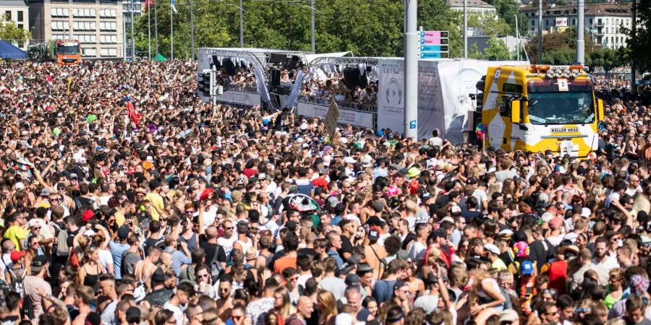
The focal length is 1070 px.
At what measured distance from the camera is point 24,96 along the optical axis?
148ft

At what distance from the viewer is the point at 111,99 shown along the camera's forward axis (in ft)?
135

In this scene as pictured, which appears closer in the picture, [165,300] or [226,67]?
[165,300]

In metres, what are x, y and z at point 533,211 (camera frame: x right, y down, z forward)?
(2.49, 0.59, 12.83)

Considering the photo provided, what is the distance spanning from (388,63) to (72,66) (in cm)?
4799

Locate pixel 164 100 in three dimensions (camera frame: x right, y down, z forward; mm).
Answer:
(-6021, -2341, 40156)

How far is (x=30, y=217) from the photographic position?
13500 mm

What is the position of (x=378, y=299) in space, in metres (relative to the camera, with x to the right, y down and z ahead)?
(0.46, 1.19, 9.34)

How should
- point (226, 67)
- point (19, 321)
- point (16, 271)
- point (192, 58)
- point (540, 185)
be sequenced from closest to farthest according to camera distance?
point (19, 321)
point (16, 271)
point (540, 185)
point (226, 67)
point (192, 58)

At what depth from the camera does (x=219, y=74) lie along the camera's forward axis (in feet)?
140

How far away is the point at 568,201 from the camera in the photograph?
13469 mm

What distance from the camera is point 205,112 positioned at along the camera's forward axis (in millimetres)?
35562

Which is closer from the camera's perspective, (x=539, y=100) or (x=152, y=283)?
(x=152, y=283)

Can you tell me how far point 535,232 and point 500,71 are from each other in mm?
12653

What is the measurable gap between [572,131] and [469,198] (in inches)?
388

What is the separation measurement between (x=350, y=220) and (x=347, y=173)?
16.0 feet

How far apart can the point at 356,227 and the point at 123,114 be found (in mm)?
22768

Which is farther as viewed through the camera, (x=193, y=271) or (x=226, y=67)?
(x=226, y=67)

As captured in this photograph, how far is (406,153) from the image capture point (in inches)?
766

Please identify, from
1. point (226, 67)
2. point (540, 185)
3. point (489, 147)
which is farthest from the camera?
point (226, 67)

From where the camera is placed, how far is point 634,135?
72.8 feet

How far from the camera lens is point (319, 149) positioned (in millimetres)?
20969

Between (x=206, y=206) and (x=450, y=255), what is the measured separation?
12.8ft
